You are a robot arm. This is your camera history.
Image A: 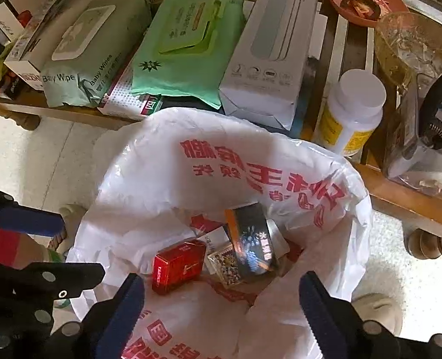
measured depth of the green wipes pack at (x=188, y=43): 24 cm.
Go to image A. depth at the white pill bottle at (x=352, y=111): 18 cm.
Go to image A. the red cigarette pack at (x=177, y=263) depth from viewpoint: 33 cm.
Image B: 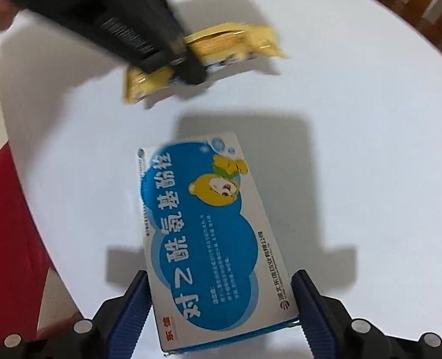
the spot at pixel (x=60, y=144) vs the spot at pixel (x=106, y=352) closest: The spot at pixel (x=106, y=352).
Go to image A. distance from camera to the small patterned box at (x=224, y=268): 35 cm.
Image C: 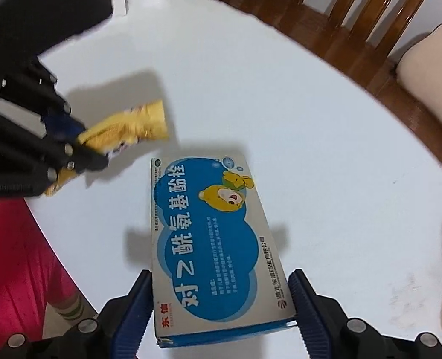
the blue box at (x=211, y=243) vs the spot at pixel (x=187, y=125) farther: The spot at pixel (x=187, y=125).
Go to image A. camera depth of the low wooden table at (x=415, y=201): 22 cm.
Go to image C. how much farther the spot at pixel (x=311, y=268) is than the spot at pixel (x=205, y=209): 12 cm.
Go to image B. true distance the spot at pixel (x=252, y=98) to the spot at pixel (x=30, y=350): 21 cm.
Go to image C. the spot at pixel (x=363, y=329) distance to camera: 7 cm.
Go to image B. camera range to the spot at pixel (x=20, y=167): 19 cm.
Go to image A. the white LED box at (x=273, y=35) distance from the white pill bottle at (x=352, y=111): 11 cm.
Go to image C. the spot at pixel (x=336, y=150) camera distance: 33 cm.
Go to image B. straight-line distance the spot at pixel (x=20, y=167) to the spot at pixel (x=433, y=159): 39 cm.
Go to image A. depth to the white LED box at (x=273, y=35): 22 cm.
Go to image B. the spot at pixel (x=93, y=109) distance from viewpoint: 21 cm.
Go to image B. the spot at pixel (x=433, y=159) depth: 19 cm.
